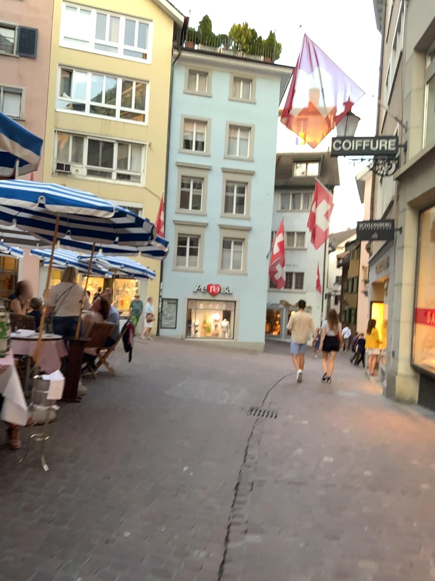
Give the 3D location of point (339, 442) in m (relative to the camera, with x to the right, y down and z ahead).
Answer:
(1.26, 1.62, 4.96)

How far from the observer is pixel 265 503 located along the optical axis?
3408 mm

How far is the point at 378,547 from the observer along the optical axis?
112 inches

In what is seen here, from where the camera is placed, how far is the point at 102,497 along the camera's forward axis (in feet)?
10.6

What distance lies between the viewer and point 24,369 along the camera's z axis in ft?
11.5

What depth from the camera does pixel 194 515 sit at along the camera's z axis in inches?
123

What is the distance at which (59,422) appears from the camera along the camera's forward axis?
192 inches

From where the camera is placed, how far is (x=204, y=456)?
4.33 m

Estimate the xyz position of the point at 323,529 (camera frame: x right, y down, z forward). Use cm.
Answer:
(68, 154, 306)

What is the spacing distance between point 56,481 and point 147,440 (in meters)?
1.29

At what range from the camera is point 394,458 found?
4.52 metres

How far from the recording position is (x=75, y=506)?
3047 millimetres

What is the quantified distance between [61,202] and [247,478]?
2793 millimetres

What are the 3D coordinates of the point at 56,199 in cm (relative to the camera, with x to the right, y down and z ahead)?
(-137, -72, 416)
